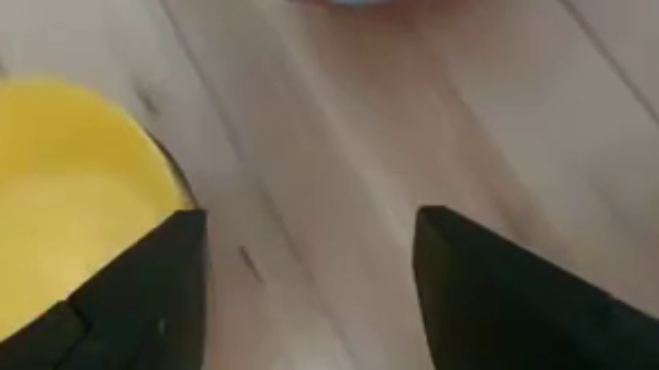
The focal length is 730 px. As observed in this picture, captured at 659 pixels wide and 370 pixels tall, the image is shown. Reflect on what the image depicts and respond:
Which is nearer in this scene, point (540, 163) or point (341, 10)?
point (540, 163)

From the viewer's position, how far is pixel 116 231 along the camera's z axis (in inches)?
9.60

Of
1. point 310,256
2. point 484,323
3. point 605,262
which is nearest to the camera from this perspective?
point 484,323

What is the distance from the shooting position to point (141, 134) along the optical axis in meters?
0.205

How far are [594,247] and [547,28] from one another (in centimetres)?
7.4

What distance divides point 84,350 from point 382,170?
0.198 m

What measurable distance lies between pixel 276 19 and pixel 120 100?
0.236 feet

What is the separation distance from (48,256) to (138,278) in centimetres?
18.6

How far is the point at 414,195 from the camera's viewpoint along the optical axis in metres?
0.252

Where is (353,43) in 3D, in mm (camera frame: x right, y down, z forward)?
(8, -52, 268)

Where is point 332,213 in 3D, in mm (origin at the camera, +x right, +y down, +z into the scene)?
(1, 9, 258)

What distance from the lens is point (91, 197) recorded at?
246 millimetres

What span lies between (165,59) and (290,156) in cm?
6.9

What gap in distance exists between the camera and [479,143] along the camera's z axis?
25.0 centimetres

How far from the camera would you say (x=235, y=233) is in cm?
26.6

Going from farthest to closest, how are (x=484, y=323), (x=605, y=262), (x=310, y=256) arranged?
(x=310, y=256) → (x=605, y=262) → (x=484, y=323)

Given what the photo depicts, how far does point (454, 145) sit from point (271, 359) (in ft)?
0.314

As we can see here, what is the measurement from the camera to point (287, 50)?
0.901 ft

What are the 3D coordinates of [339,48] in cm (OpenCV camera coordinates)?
(0.3, -5.1, 26.9)

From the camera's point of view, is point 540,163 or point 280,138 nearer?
point 540,163

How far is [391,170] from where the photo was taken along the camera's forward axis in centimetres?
25.6

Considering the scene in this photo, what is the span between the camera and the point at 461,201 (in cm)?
24.8

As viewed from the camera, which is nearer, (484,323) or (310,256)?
(484,323)
